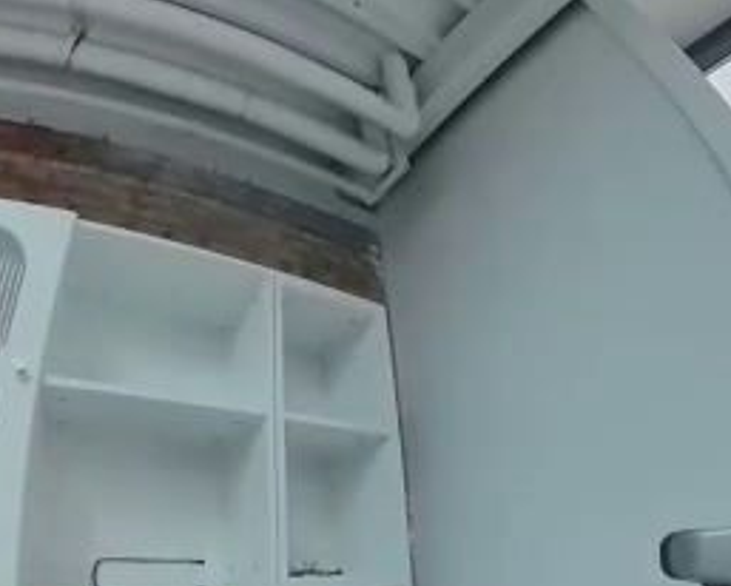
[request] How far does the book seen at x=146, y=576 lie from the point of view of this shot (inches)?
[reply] Roughly 17.2 in
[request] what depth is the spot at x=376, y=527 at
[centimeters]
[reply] Roughly 80.5 cm
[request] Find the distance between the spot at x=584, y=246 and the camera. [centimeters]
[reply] Roughly 104.7 cm
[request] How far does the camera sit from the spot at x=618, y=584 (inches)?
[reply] Roughly 27.0 in
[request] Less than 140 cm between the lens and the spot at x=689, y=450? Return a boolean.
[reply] True
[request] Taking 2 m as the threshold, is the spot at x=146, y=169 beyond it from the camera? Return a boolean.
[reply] False
